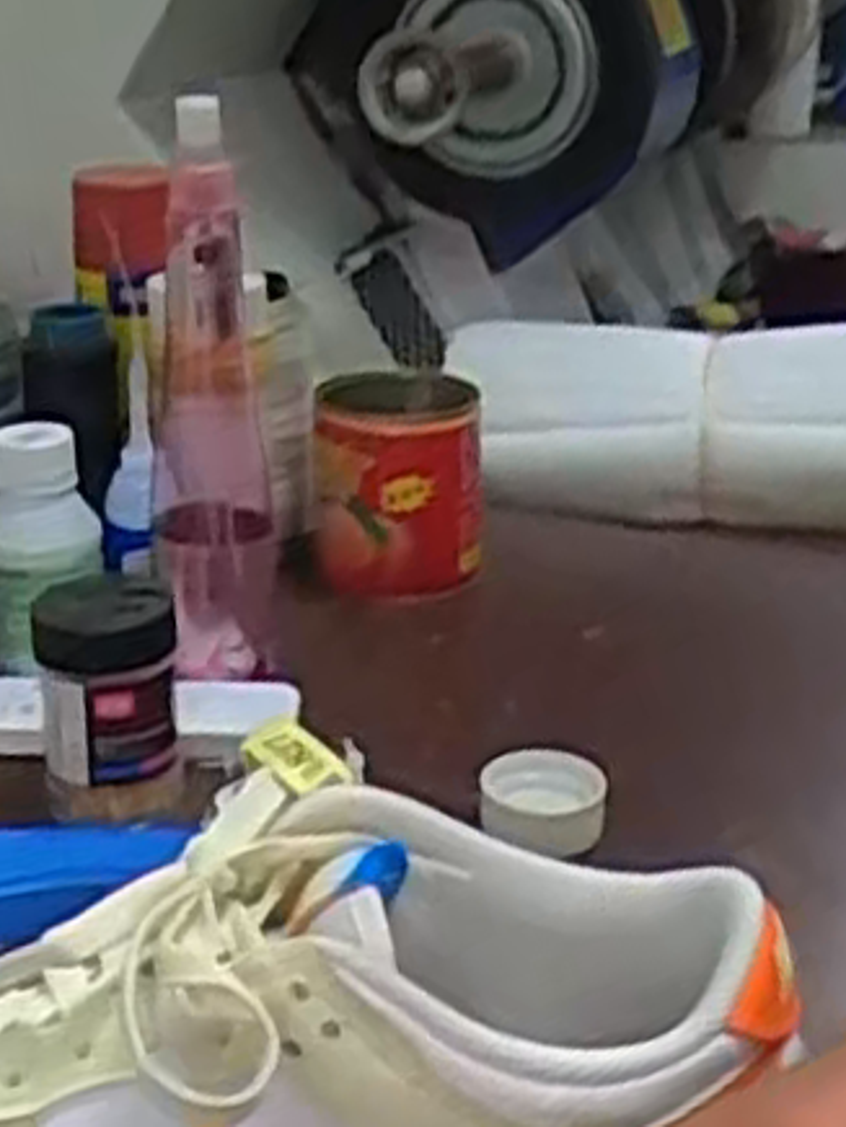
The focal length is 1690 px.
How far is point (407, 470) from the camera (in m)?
0.707
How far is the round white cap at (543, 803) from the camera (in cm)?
54.6
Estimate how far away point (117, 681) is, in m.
0.531
